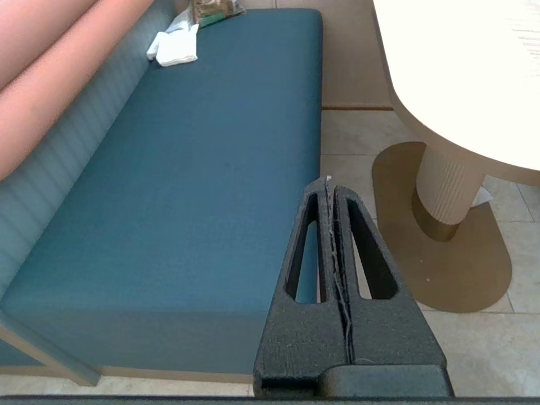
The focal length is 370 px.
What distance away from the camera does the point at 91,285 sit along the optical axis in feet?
1.909

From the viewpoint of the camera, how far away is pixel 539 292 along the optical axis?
1006 millimetres

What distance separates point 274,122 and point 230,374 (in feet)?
1.881

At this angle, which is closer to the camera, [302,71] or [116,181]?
[116,181]

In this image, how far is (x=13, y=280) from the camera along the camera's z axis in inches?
23.63

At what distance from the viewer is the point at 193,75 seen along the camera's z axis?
101.1cm

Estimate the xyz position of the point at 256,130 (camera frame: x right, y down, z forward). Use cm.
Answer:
(-2.7, -15.9, 82.3)

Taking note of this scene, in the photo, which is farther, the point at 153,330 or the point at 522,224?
the point at 522,224

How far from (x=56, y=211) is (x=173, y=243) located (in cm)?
24.8

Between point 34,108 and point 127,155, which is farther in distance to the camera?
point 127,155

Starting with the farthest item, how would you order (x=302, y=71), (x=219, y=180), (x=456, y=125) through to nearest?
1. (x=302, y=71)
2. (x=219, y=180)
3. (x=456, y=125)

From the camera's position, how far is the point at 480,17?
53.6 centimetres

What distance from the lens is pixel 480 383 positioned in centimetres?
86.7

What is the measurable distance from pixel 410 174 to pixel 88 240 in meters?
1.082

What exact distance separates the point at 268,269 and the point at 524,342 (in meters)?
0.799

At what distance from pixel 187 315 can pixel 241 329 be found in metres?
0.092

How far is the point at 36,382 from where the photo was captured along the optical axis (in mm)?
929

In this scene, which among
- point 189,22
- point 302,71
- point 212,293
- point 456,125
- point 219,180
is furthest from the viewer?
point 189,22

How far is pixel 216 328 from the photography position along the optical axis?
1.935ft

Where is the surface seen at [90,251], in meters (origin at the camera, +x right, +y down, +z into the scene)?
(-0.299, 0.082, 0.631)

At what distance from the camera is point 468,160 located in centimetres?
34.6

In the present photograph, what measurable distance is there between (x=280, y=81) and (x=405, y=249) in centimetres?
62.2

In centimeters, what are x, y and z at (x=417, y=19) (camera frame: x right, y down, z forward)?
(22.4, -27.7, 54.2)
